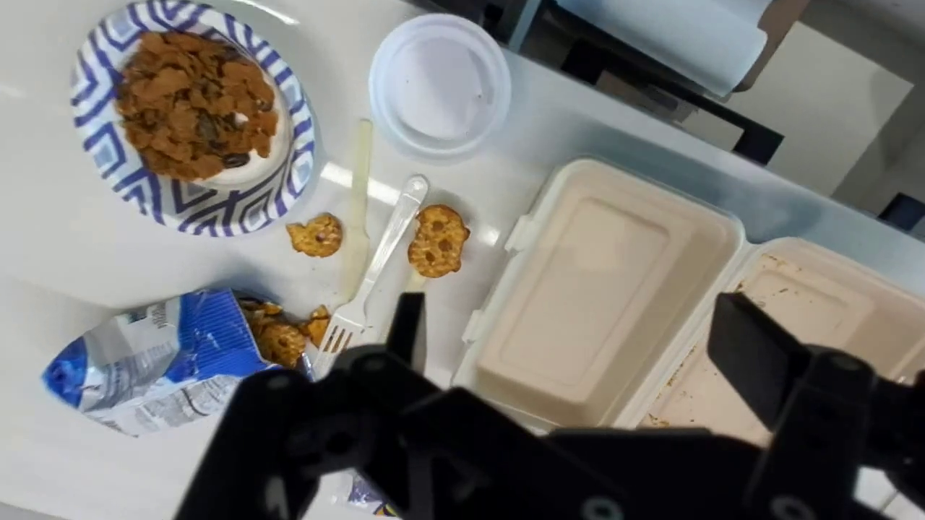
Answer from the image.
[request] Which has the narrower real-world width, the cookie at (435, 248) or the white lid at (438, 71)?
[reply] The cookie.
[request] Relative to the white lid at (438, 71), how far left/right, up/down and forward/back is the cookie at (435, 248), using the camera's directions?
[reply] Left 0.2 inches / down 4.6 inches / forward 1.8 inches.
